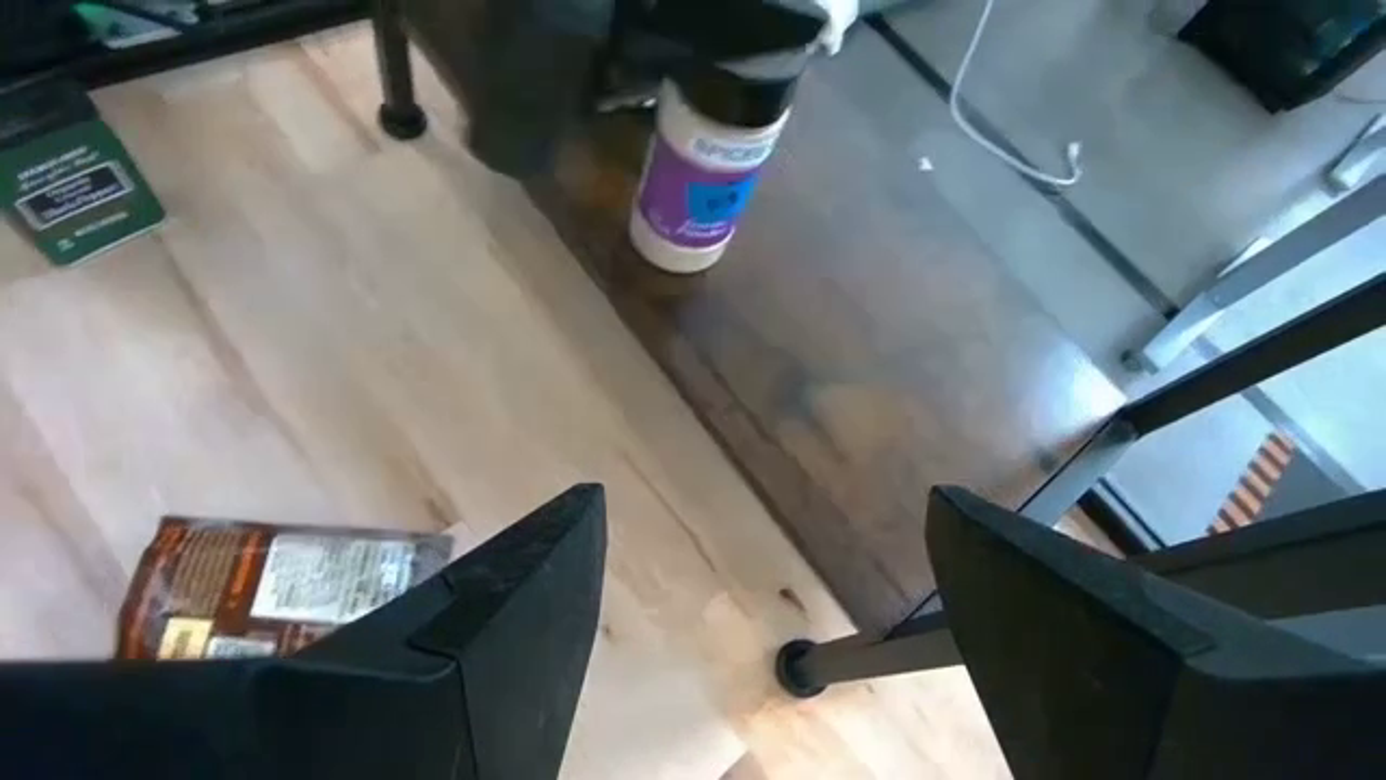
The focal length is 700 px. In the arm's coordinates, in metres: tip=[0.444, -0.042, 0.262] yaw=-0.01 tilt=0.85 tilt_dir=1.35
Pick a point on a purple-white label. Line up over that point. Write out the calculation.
Purple-white label: at (709, 178)
Spot straight below the gripper: (593, 667)
Error right in the image ≈ 0.014 m
Error up in the image ≈ 0.161 m
Image right, in the arm's axes = (cos(yaw), sin(yaw)) = (cos(-0.01), sin(-0.01)) = (1.000, -0.010)
Image up, in the arm's axes = (-sin(yaw), cos(yaw)) = (0.010, 1.000)
Move = error right * image right + error up * image up = 0.014 * (1.000, -0.010) + 0.161 * (0.010, 1.000) = (0.016, 0.161) m
Target = tip + move = (0.444, -0.042) + (0.016, 0.161) = (0.460, 0.119) m
Length of the move = sqrt(0.016^2 + 0.161^2) = 0.162 m
Already lined up (within 0.02 m)? 0.162 >= 0.02, so no
